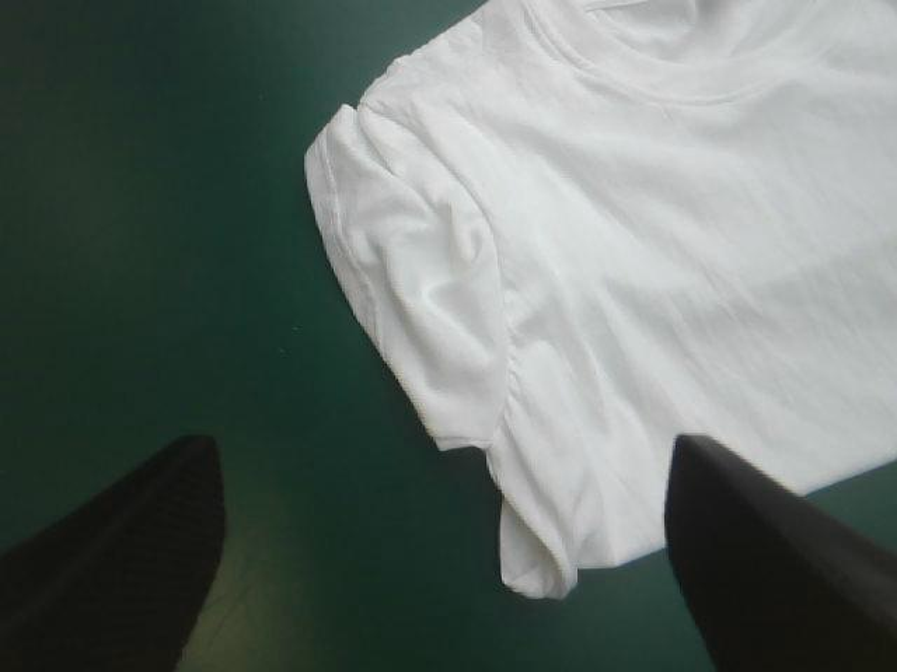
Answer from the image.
What lateral offset separates the sleeve @ (422, 294) from the gripper's fingertips (cm)? A rough figure will do. Use a full sentence.

The off-center distance of the sleeve @ (422, 294) from the gripper centerline is 1cm left.

does the gripper need to shift right to line up with the teal-green cover @ (170, 280)
Answer yes or no.

no

